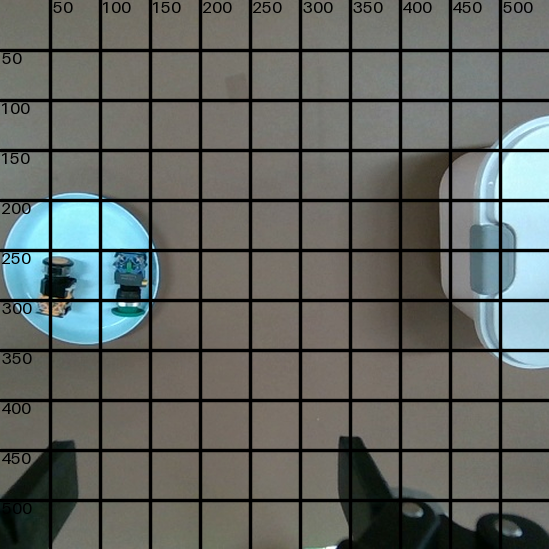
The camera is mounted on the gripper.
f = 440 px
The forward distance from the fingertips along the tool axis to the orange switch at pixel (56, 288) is 355 mm.
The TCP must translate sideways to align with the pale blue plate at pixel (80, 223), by 179 mm to the left.
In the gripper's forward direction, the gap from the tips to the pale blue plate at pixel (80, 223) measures 376 mm.
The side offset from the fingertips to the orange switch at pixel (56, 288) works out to 202 mm to the left.
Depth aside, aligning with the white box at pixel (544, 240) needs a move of 285 mm to the right and 76 mm up.
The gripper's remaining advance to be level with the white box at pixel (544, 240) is 238 mm.
